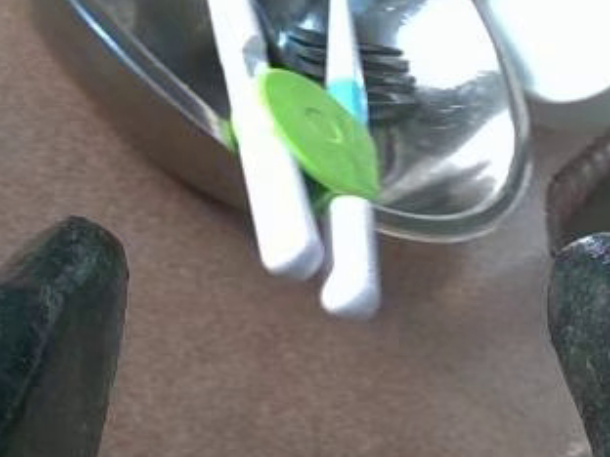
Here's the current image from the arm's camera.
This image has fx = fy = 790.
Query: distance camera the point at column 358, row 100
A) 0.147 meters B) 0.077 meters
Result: A
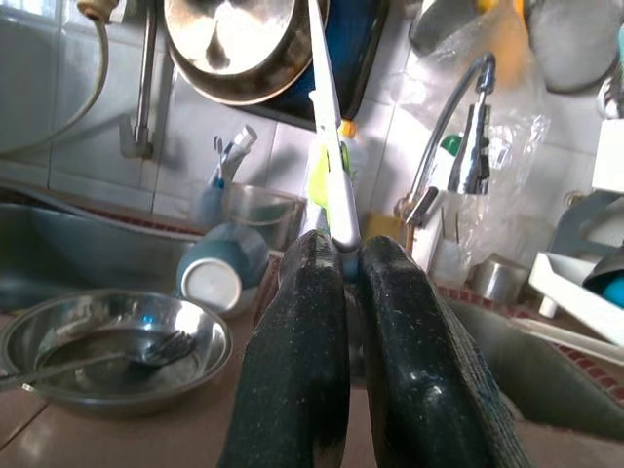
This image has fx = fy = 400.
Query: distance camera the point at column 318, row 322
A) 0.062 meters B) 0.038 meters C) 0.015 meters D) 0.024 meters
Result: A
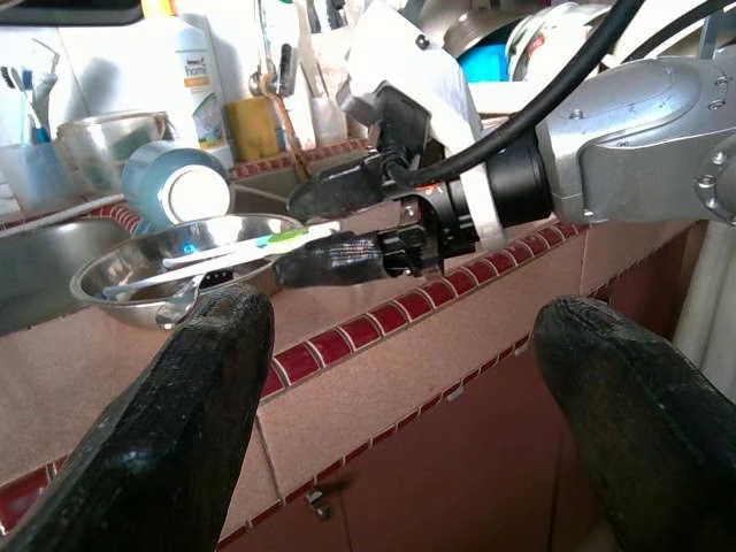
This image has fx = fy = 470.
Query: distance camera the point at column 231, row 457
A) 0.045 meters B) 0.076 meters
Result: B
